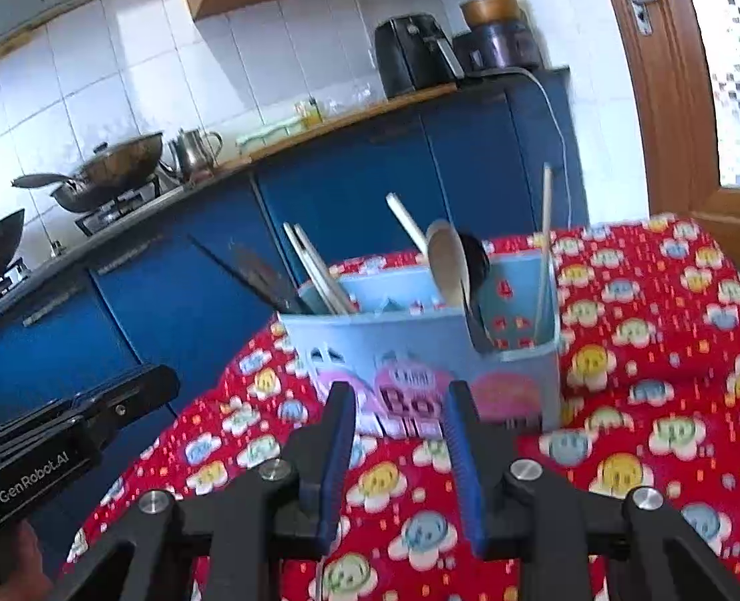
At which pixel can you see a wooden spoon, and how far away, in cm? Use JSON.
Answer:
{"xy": [447, 264], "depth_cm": 26.1}

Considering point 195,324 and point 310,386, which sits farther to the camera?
point 195,324

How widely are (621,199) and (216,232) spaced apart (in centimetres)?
144.5

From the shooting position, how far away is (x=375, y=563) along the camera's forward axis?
0.209m

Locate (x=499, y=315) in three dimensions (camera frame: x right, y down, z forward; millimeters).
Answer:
(94, 11, 288)

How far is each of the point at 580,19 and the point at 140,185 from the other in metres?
1.527

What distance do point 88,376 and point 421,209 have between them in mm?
884

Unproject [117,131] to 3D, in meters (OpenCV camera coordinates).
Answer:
(-0.779, -0.503, 0.997)

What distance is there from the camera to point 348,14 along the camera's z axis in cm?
128.8

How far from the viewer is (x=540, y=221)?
52.85 inches

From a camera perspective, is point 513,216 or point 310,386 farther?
point 513,216

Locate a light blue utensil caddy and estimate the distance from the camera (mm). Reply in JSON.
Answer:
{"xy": [429, 354], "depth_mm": 249}

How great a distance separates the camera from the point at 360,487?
0.879 ft

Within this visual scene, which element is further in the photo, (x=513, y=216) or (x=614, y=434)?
(x=513, y=216)

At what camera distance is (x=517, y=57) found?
120.4cm

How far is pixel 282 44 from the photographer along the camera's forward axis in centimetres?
120.1

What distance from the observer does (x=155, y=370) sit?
18.4cm

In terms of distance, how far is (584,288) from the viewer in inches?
14.71

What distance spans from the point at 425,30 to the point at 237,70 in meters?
0.630

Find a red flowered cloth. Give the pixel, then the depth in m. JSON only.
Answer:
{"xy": [696, 427], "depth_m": 0.191}
